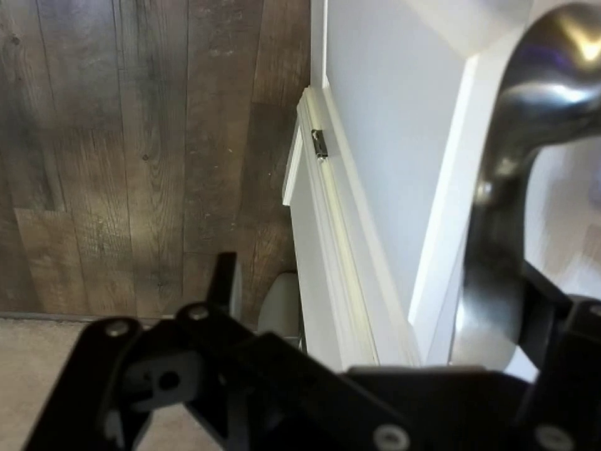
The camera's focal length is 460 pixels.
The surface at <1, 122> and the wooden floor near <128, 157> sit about 0.295 metres from each other.
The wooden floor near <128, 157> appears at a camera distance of 1.155 metres.
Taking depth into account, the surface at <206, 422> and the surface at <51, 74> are 1.116 metres apart.
